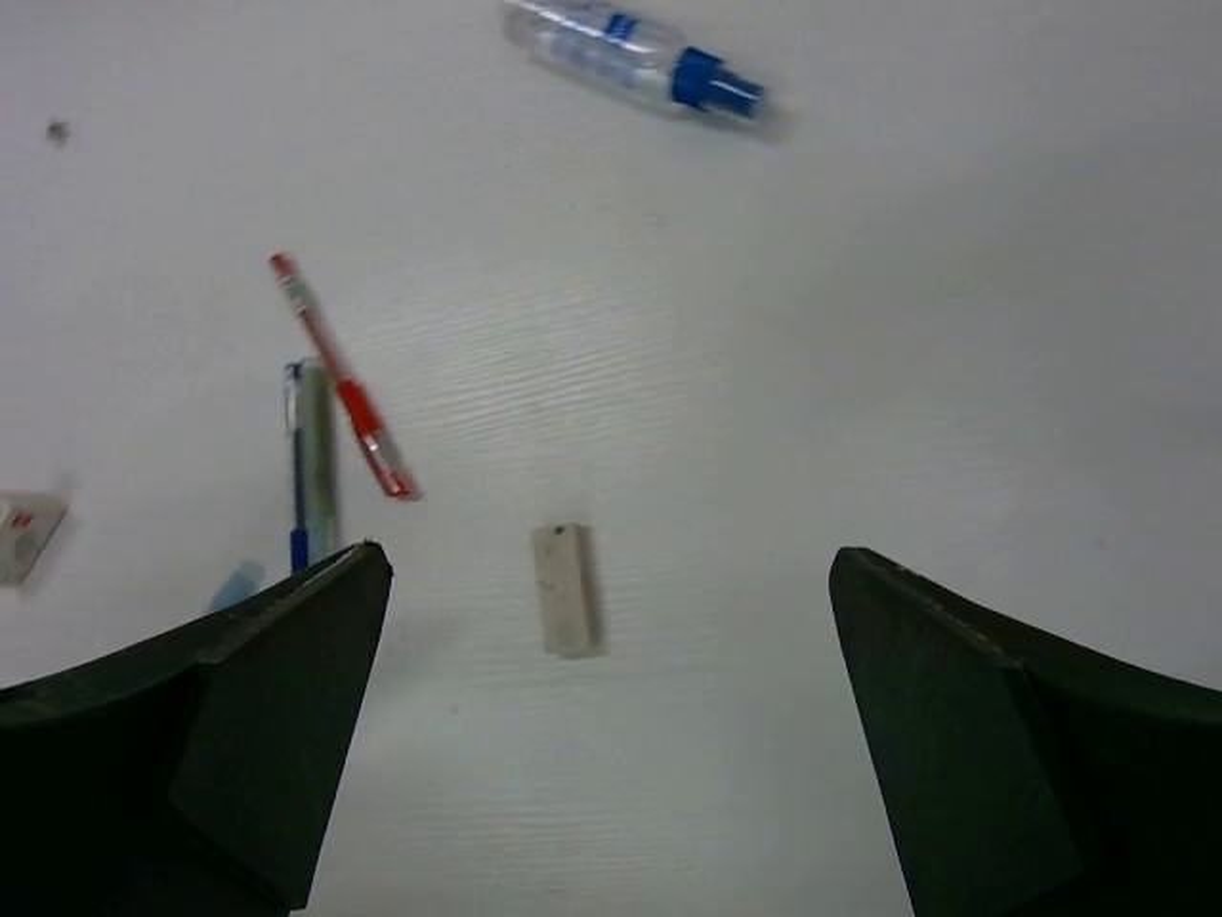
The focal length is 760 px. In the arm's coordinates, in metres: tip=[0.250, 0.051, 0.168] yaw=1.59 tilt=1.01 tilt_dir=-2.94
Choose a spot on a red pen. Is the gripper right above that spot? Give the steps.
Red pen: at (375, 440)
Spot straight below the gripper: (723, 557)
Gap right in the picture ≈ -0.162 m
Gap up in the picture ≈ 0.055 m
Picture right, in the arm's axes = (cos(yaw), sin(yaw)) = (cos(1.59), sin(1.59)) = (-0.019, 1.000)
Picture up, in the arm's axes = (-sin(yaw), cos(yaw)) = (-1.000, -0.019)
Move = gap right · picture right + gap up · picture up = -0.162 · (-0.019, 1.000) + 0.055 · (-1.000, -0.019) = (-0.052, -0.163) m
New position = tip + move = (0.250, 0.051) + (-0.052, -0.163) = (0.198, -0.112) m
Distance to move = √((-0.052)² + (-0.163)²) = 0.171 m
Lined up (within 0.02 m)? 0.171 ≥ 0.02, so no
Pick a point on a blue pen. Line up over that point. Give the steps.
Blue pen: at (298, 543)
Spot straight below the gripper: (723, 557)
Gap right in the picture ≈ -0.203 m
Gap up in the picture ≈ 0.007 m
Picture right, in the arm's axes = (cos(yaw), sin(yaw)) = (cos(1.59), sin(1.59)) = (-0.019, 1.000)
Picture up, in the arm's axes = (-sin(yaw), cos(yaw)) = (-1.000, -0.019)
Move = gap right · picture right + gap up · picture up = -0.203 · (-0.019, 1.000) + 0.007 · (-1.000, -0.019) = (-0.003, -0.203) m
New position = tip + move = (0.250, 0.051) + (-0.003, -0.203) = (0.247, -0.152) m
Distance to move = √((-0.003)² + (-0.203)²) = 0.203 m
Lined up to begin with (within 0.02 m)? 0.203 ≥ 0.02, so no
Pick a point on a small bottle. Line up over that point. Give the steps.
Small bottle: at (587, 39)
Spot straight below the gripper: (723, 557)
Gap right in the picture ≈ -0.050 m
Gap up in the picture ≈ 0.224 m
Picture right, in the arm's axes = (cos(yaw), sin(yaw)) = (cos(1.59), sin(1.59)) = (-0.019, 1.000)
Picture up, in the arm's axes = (-sin(yaw), cos(yaw)) = (-1.000, -0.019)
Move = gap right · picture right + gap up · picture up = -0.050 · (-0.019, 1.000) + 0.224 · (-1.000, -0.019) = (-0.223, -0.054) m
New position = tip + move = (0.250, 0.051) + (-0.223, -0.054) = (0.027, -0.003) m
Distance to move = √((-0.223)² + (-0.054)²) = 0.229 m
Lined up to begin with (within 0.02 m)? 0.229 ≥ 0.02, so no
